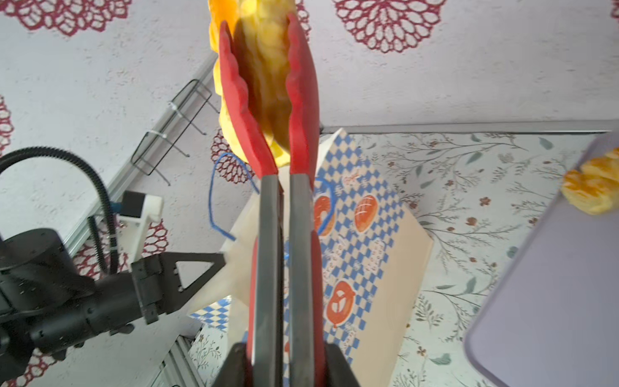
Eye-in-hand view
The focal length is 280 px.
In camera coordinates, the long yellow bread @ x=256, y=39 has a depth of 115 mm.
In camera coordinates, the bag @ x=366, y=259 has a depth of 394 mm.
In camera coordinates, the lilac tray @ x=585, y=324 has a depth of 352 mm.
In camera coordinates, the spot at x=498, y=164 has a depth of 524 mm.
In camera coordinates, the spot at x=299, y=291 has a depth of 79 mm.
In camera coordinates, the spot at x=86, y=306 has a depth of 282 mm.
